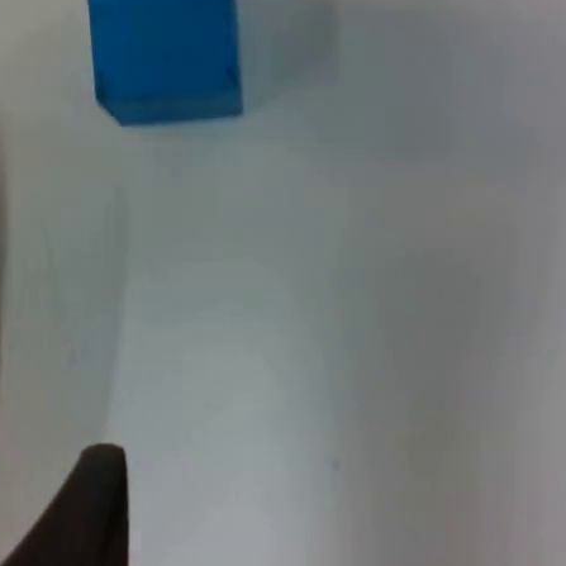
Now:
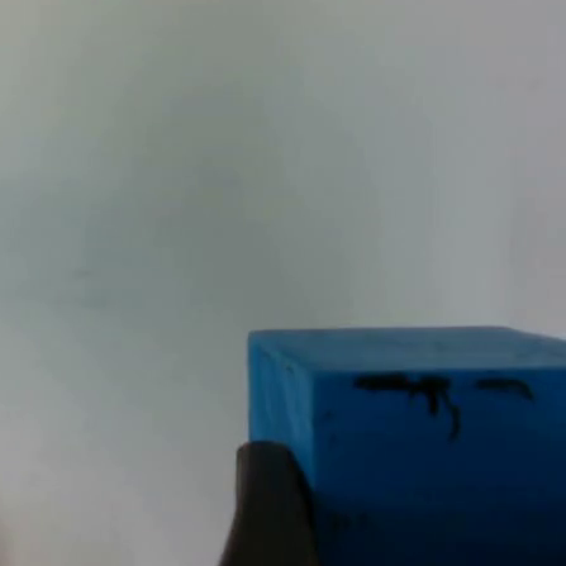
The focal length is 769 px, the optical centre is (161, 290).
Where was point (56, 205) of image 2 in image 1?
out of view
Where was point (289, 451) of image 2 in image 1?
on the gripper
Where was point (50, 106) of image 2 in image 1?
out of view
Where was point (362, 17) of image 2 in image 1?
out of view
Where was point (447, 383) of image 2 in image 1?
moved
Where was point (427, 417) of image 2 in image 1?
moved
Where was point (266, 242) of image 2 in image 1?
out of view
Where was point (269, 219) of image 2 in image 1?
out of view
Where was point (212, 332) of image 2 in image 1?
out of view
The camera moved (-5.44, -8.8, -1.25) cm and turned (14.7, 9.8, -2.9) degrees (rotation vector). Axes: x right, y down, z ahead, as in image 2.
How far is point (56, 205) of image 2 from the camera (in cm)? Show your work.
Match in image 1: out of view, so can't triangulate
Depth ≈ 35.5 cm
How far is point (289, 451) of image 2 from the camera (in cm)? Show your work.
Match in image 1: it moves with the camera, so can't triangulate
Depth ≈ 11.1 cm
